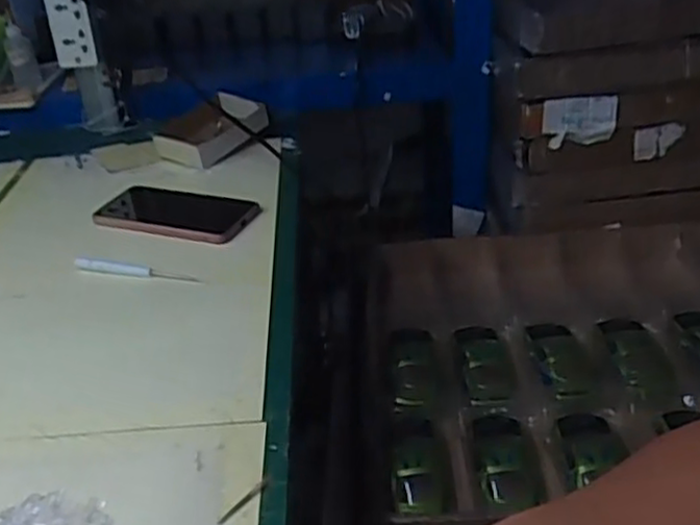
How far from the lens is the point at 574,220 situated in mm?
970

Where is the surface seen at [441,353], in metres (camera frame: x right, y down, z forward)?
(0.098, 0.098, 0.806)

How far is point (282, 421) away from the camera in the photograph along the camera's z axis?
0.497 m

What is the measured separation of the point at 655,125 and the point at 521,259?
0.231 metres

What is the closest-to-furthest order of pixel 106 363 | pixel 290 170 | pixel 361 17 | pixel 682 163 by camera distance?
pixel 106 363
pixel 290 170
pixel 682 163
pixel 361 17

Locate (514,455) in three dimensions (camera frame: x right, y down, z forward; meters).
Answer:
(0.144, 0.170, 0.663)

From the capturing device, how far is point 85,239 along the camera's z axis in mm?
739

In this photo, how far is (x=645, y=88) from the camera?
92.8cm

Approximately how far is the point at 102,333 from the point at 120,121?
0.451 metres

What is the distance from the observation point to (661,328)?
842mm

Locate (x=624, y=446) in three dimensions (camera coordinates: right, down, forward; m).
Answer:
(0.247, 0.166, 0.681)

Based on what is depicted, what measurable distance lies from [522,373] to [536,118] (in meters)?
0.334

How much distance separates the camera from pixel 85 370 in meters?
0.547

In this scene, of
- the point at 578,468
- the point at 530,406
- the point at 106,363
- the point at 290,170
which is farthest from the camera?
the point at 290,170

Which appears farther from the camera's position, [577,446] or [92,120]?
[92,120]

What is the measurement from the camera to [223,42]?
1.107 metres

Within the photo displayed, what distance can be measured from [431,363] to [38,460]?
0.427 meters

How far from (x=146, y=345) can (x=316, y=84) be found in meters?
0.509

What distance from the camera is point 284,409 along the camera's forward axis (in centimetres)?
50.6

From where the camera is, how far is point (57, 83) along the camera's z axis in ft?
3.353

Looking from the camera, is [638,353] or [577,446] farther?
[638,353]

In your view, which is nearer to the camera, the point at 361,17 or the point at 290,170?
the point at 290,170

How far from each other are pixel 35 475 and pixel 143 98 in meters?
0.633
